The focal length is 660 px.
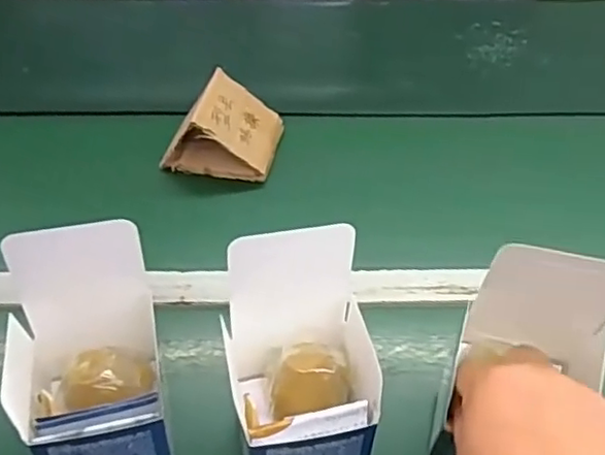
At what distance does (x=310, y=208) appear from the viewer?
0.907 meters

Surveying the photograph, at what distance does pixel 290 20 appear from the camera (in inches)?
40.11

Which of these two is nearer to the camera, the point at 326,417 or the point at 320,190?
the point at 326,417

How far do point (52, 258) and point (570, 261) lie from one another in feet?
1.008

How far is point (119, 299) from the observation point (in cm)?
42.8

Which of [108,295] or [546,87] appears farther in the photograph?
[546,87]

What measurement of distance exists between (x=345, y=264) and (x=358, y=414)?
0.093 m

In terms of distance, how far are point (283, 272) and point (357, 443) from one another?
0.117 m

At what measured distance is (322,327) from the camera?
1.506ft

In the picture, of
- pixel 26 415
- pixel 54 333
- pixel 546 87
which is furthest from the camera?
pixel 546 87

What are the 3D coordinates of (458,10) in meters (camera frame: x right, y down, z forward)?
(0.230, -0.321, 0.994)

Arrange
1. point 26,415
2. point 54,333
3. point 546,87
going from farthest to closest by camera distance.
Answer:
1. point 546,87
2. point 54,333
3. point 26,415

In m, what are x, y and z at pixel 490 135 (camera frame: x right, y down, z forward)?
(0.296, -0.144, 1.058)

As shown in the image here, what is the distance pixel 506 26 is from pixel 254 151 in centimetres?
48.2

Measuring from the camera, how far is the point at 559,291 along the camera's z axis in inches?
15.44

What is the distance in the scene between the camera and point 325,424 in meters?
0.404

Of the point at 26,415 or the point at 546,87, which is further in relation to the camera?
the point at 546,87

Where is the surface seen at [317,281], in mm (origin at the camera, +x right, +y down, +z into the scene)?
(10, 35, 431)

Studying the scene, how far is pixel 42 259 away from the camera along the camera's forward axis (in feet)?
1.319

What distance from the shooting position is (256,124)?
2.371ft

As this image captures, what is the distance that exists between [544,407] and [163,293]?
349 mm

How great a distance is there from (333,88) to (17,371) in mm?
601

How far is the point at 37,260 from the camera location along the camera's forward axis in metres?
0.401
